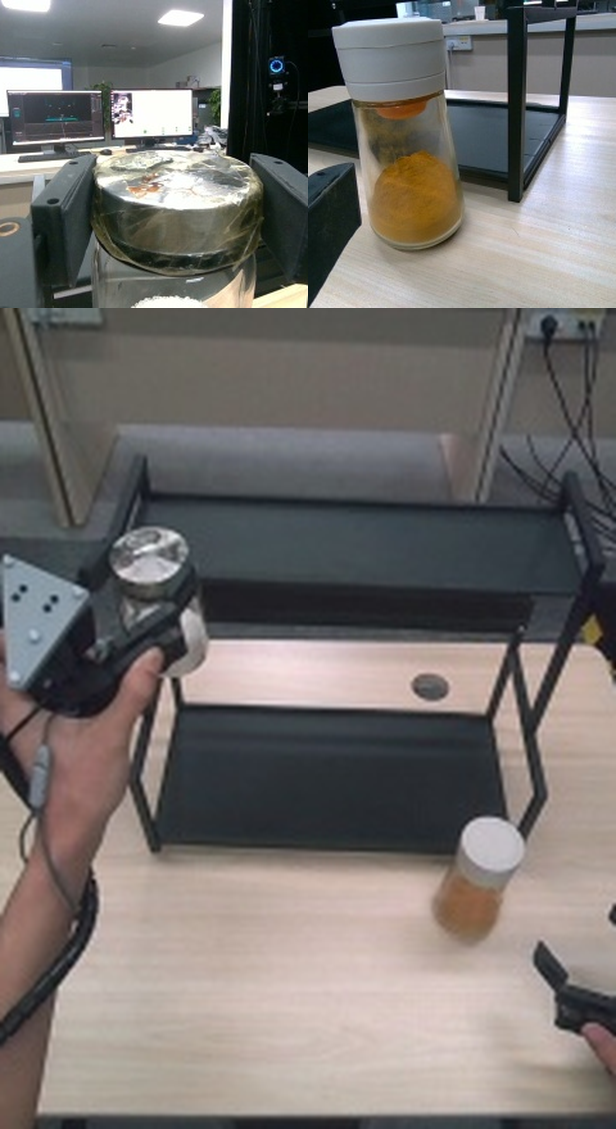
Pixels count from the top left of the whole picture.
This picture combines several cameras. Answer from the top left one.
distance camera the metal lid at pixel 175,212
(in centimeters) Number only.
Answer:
7.2
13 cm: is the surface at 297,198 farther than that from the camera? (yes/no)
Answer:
No.
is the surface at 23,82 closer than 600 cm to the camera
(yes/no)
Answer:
Yes.
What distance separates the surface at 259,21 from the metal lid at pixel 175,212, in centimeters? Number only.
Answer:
132.7
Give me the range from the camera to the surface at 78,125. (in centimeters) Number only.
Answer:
176.0
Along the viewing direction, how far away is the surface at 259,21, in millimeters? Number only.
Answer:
1181
